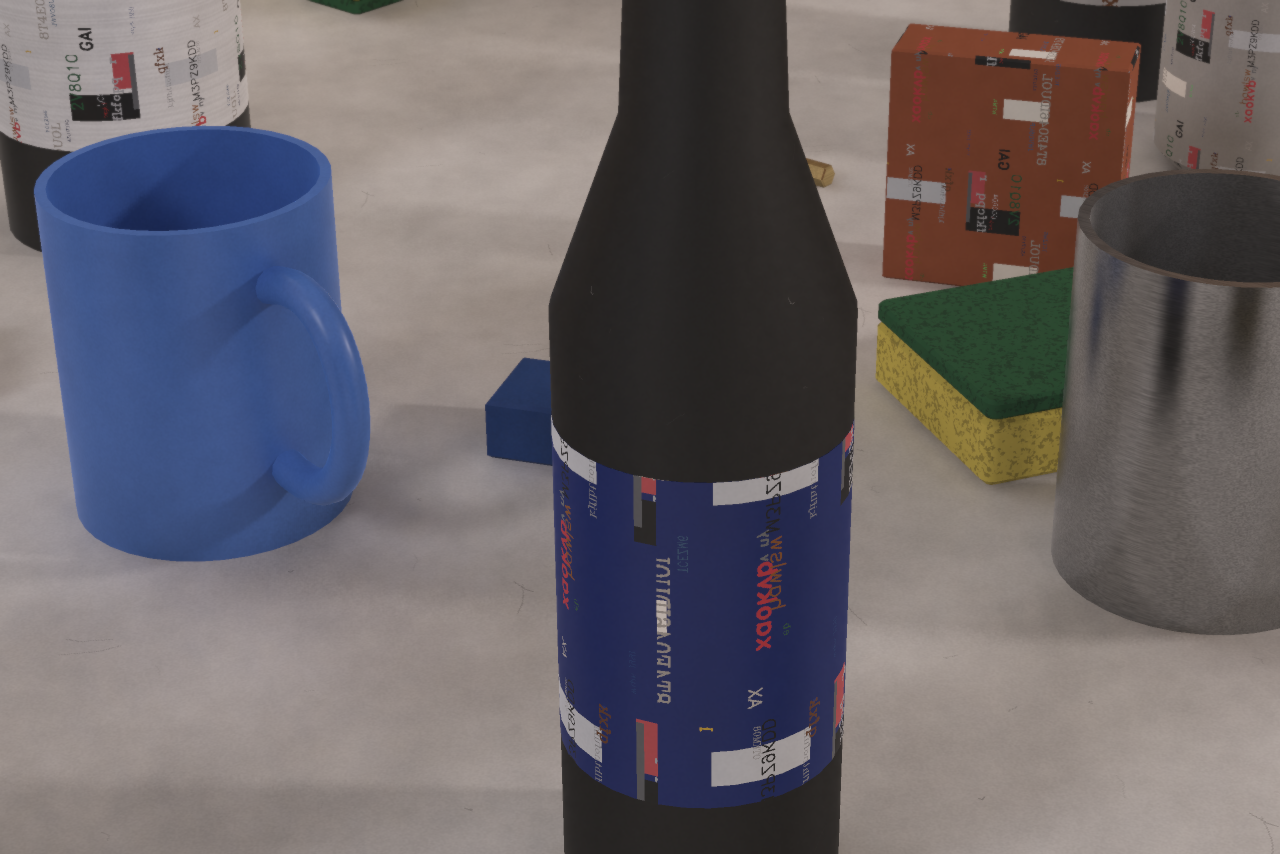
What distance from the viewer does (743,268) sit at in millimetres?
443

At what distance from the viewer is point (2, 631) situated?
0.63 metres

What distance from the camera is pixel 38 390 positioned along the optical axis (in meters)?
0.75

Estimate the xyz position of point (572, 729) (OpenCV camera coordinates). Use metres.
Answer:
(-0.014, 0.062, 0.502)

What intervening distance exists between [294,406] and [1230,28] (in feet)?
1.27

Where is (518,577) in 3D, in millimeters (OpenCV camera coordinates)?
(-32, 40, 647)

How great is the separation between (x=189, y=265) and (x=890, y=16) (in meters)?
0.52

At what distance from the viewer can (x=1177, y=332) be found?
58.5cm

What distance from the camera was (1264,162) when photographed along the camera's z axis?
34.30 inches

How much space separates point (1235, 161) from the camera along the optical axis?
2.867ft

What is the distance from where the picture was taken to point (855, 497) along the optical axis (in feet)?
2.24

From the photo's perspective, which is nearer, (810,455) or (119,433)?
(810,455)

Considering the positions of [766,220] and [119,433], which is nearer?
[766,220]

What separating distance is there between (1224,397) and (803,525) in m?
0.17

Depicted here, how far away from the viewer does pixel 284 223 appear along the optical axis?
24.61 inches

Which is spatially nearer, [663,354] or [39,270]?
[663,354]

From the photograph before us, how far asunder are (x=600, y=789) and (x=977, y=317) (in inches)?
10.71
